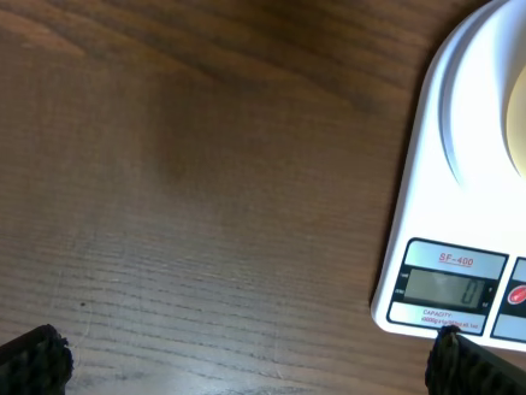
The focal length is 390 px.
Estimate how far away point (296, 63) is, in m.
0.23
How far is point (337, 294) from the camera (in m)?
0.25
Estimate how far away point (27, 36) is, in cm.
21.5
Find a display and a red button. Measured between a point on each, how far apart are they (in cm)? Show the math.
Display: at (439, 288), depth ≈ 23.8 cm
Red button: at (520, 293), depth ≈ 24.5 cm
Gap in the image plane ≈ 5.5 cm
Depth gap = 24.5 - 23.8 = 0.7 cm
Straight-line distance = √(gap in the image plane² + depth gap²) = √(5.5² + 0.7²) = 5.5 cm
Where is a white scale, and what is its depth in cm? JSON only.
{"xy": [501, 264], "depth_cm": 23.9}
